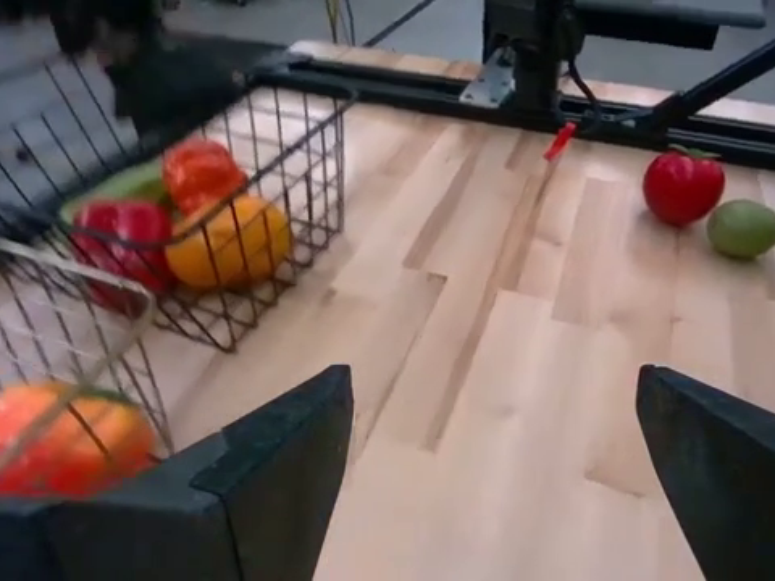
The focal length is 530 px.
Input: The red pepper located at column 125, row 220 sideways from the fingers: how far? Measure in m.
Output: It comes to 0.249 m to the left.
Input: Are my fingertips within 0.9 m of the fruit located at column 745, row 225? (yes/no)
Output: yes
Input: How far sideways must you move the gripper to be aligned with the tomato located at column 683, row 178? Measure in m.
Output: Probably 0.193 m to the right.
Input: Quick check: fingertips to the red pepper located at column 125, row 220, along the approach axis, how far? Measure in m.
Output: Close to 0.278 m.
Input: Distance from the jaw tips to the tomato located at column 683, row 178 along the approach axis? Measure in m.
Output: It's 0.368 m.
